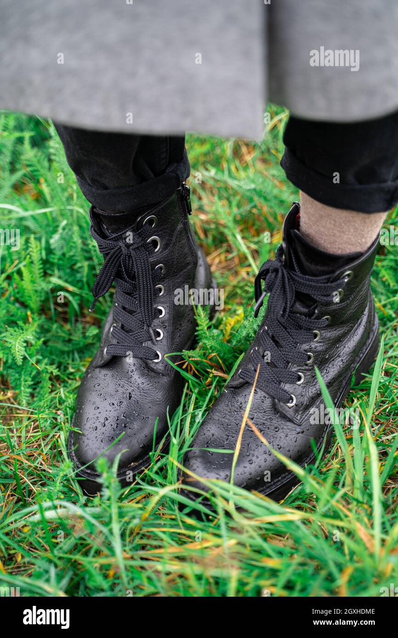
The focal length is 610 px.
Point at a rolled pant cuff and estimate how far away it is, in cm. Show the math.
Position in the image: (132, 194)
Endpoints: (88, 199), (181, 184)
Apparent size = sqrt((181 - 88)^2 + (199 - 184)^2) = 94 px
Real size ≈ 9.0 cm
Depth = focal length * real size / apparent size = 610 * 9.0 / 94 = 58.4 cm
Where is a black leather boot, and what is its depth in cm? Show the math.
Position in the image: (137, 337)
Endpoints: (94, 492), (183, 186)
Apparent size = sqrt((183 - 94)^2 + (492 - 186)^2) = 319 px
Real size ≈ 33.0 cm
Depth = focal length * real size / apparent size = 610 * 33.0 / 319 = 63.1 cm
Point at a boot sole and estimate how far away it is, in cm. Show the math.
Position in the image: (139, 467)
Endpoints: (85, 492), (215, 283)
Apparent size = sqrt((215 - 85)^2 + (492 - 283)^2) = 246 px
Real size ≈ 24.5 cm
Depth = focal length * real size / apparent size = 610 * 24.5 / 246 = 60.8 cm
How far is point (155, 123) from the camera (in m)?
0.417
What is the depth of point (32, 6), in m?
0.432
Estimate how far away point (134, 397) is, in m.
0.630
